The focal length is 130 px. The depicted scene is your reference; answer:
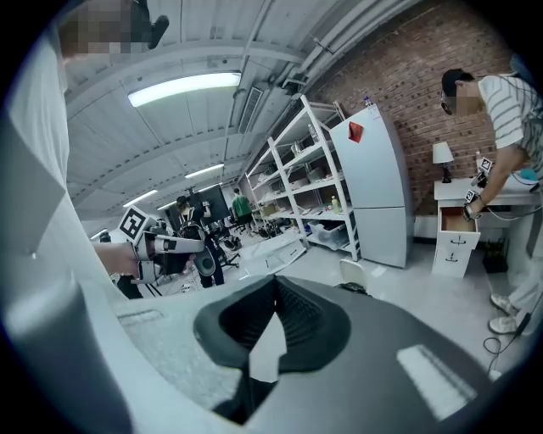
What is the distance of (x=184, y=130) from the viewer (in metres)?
1.938

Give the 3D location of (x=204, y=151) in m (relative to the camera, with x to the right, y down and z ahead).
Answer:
(-1.926, -1.661, 3.045)

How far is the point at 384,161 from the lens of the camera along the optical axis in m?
0.803

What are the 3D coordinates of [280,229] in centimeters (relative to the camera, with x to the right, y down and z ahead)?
(13.5, 41.3, 307.4)

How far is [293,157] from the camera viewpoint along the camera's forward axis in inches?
100.41

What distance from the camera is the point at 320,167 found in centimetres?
201.8

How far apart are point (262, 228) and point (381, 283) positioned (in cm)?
272.5

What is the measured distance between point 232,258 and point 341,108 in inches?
128.11

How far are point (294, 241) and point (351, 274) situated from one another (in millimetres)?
1348

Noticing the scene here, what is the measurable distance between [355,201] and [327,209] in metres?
0.565

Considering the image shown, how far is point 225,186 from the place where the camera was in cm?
576.4

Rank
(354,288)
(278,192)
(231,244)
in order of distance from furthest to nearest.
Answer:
(231,244) → (278,192) → (354,288)

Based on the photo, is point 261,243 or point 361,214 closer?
point 361,214

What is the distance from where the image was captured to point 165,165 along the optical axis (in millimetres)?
2740

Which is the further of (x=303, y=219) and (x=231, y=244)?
(x=231, y=244)

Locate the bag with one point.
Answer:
(355,290)

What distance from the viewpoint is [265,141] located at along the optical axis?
122.61 inches

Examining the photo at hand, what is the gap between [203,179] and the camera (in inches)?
192.57
